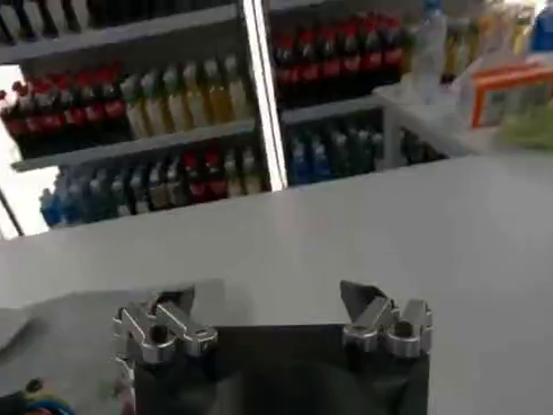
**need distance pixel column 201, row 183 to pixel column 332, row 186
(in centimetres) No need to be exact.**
90 cm

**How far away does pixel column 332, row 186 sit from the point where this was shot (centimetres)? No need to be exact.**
60 cm

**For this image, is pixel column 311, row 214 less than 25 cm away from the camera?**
No

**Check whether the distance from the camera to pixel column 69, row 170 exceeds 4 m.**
No

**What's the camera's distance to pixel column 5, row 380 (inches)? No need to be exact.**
14 in

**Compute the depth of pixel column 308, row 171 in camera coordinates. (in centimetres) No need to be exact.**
134 cm

